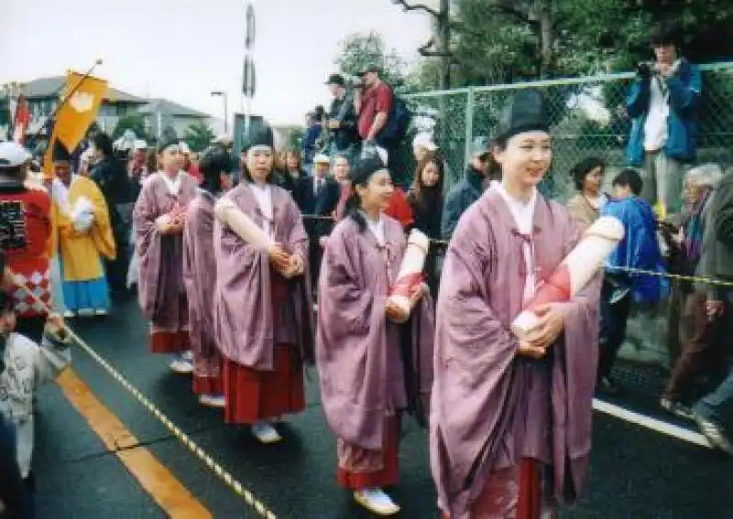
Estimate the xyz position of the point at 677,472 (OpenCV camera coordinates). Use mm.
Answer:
(1727, 1185, 4004)

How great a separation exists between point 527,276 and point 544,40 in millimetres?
12452

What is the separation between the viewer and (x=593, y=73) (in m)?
10.9

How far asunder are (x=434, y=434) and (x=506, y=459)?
29cm

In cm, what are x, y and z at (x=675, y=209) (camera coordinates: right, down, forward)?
(267, -43, 621)

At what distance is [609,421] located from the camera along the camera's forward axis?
15.9ft

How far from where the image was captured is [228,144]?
1071cm

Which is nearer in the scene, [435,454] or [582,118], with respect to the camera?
[435,454]

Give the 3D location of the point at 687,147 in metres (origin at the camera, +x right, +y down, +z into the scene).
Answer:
(2.64, -0.92, 5.92)

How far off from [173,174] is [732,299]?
4487 millimetres

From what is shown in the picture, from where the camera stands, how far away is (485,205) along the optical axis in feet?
8.98

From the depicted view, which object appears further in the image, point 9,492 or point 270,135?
point 270,135

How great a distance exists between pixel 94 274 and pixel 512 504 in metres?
6.49

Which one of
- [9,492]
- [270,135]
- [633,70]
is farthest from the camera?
[633,70]

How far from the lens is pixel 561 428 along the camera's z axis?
261cm

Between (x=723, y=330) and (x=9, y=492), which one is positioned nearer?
(x=9, y=492)

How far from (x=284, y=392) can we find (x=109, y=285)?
19.8 feet

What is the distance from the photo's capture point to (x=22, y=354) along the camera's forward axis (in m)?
3.24

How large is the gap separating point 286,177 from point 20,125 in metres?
5.33

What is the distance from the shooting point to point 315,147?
11328 mm

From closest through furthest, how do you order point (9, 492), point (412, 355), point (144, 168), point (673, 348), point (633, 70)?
point (9, 492) → point (412, 355) → point (673, 348) → point (633, 70) → point (144, 168)

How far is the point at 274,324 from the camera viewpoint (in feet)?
14.8

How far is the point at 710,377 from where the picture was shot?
16.6 feet
